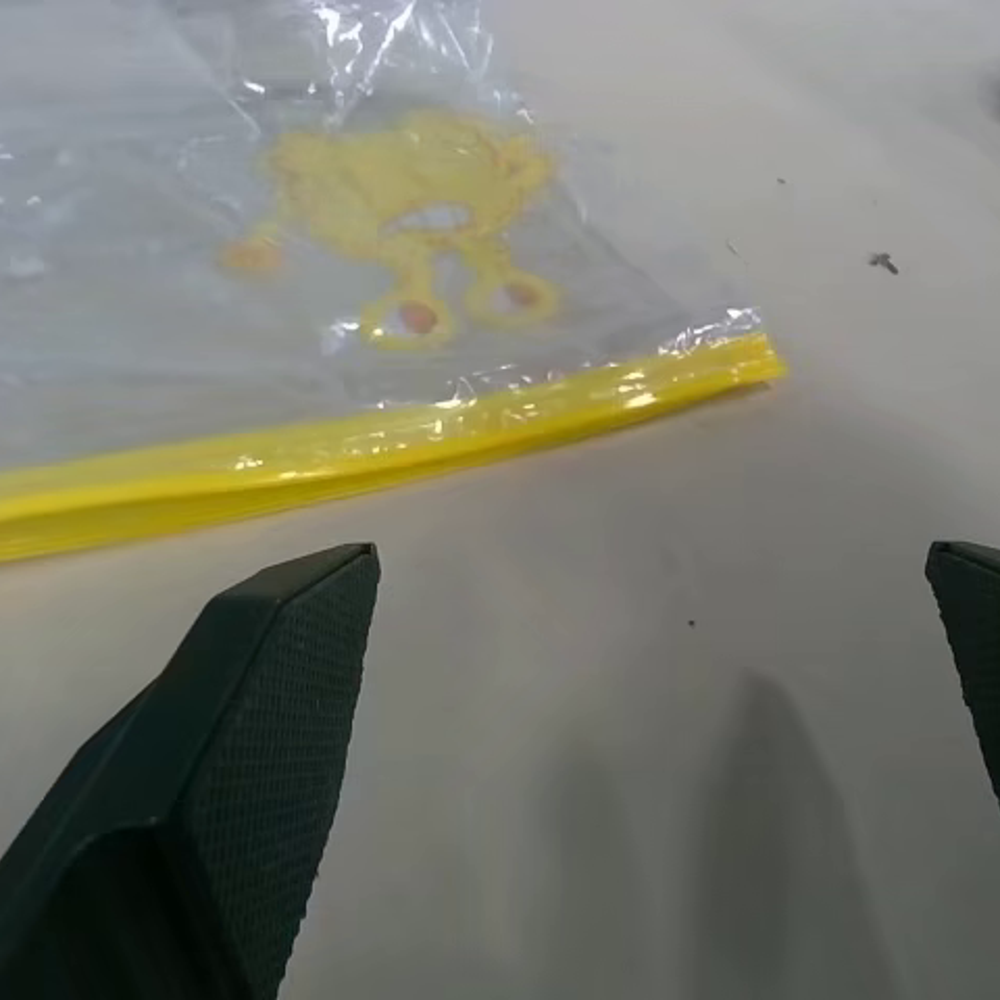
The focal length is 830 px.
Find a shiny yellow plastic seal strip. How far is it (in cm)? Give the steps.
Position in the image: (171, 488)
Edge pixels: (339, 422), (352, 492)
Span in pixels = √((352 - 339)² + (492 - 422)²) = 71 px
Physical span ≈ 1.2 cm
Depth = focal length · physical span / span in pixels = 830 · 1.2 / 71 = 14.0 cm
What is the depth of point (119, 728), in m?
0.064
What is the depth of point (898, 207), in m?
0.215
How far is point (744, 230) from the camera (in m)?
0.199
